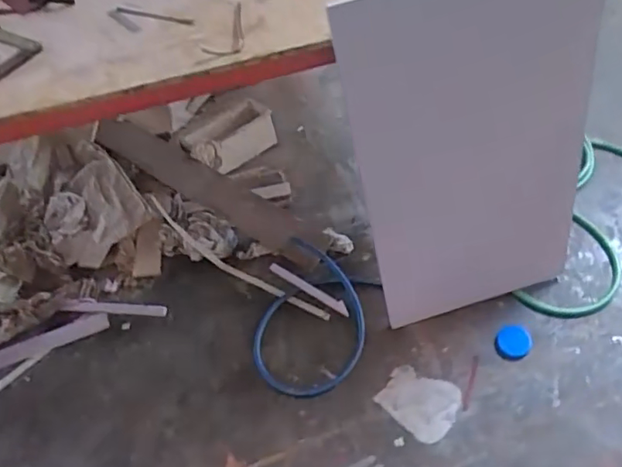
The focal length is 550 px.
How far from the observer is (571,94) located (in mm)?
1406

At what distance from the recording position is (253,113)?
2284mm

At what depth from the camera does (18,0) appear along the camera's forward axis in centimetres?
126.6

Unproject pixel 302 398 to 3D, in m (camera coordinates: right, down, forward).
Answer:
(-0.021, 0.457, 1.526)

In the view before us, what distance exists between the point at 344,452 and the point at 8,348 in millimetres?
1074

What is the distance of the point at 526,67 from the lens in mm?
1302

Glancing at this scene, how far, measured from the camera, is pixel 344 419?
1.489m

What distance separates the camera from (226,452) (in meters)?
1.488

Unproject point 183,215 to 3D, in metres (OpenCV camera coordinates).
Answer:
(-0.442, -0.062, 1.979)

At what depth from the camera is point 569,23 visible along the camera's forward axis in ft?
3.913

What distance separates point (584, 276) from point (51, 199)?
1.760m

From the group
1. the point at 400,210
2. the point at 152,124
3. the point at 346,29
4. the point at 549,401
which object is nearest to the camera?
the point at 346,29

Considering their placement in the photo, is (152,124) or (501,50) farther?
(152,124)

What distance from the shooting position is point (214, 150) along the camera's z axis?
204.0cm

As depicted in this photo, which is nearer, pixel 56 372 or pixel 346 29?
pixel 346 29

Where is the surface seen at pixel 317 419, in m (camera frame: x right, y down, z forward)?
(0.019, 0.505, 1.492)

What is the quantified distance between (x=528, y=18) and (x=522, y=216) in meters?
0.754

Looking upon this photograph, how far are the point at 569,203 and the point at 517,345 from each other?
1.558 ft

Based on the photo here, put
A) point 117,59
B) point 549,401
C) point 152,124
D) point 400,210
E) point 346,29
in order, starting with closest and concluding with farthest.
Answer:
point 117,59
point 346,29
point 549,401
point 400,210
point 152,124

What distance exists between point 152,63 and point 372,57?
500 millimetres

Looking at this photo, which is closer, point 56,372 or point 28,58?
point 28,58

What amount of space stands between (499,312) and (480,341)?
113 mm

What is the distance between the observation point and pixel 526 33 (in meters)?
1.194
